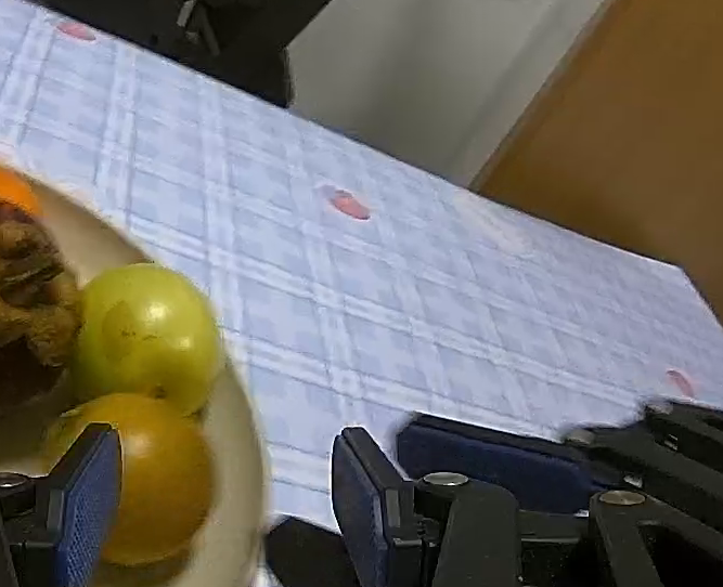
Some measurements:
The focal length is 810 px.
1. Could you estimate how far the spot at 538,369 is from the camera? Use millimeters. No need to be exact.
422 mm or so.
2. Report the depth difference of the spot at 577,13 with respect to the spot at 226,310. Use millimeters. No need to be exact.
My estimate is 878 mm.
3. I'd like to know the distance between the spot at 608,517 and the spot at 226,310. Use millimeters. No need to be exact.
About 230 mm apart.
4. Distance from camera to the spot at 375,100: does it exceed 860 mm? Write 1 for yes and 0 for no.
1
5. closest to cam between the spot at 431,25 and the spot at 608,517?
Pretty sure it's the spot at 608,517.
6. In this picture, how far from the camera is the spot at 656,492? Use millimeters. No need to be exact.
Estimated at 170 mm.
